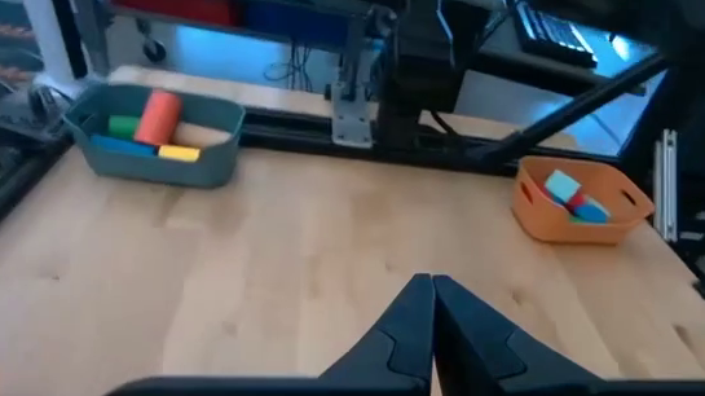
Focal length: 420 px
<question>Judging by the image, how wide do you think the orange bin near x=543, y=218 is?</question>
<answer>about 0.17 m</answer>
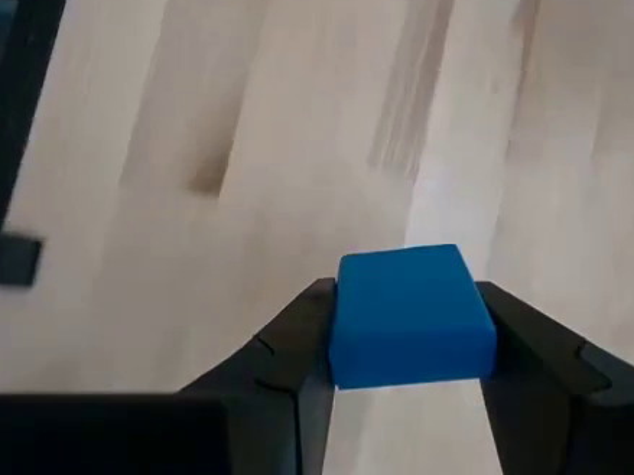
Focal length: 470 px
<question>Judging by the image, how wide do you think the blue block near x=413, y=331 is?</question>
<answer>about 0.03 m</answer>
